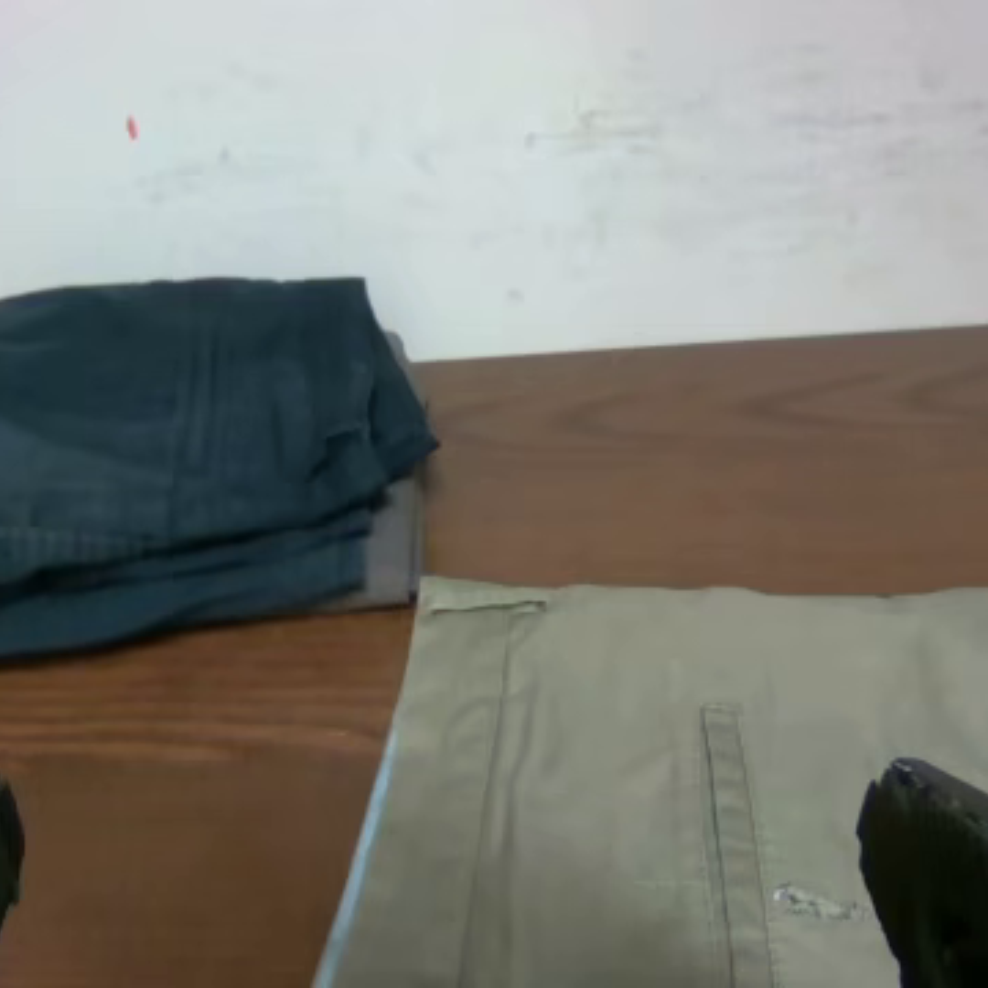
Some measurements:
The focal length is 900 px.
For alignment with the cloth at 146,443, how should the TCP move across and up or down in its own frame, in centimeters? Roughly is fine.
Shift 14cm left and 9cm down.
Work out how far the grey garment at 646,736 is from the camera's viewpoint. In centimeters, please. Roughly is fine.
Approximately 32cm.
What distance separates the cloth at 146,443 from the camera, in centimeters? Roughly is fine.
That's 42cm.
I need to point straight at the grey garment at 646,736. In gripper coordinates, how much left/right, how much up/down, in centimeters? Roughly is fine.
You'd move 7cm right and 14cm down.
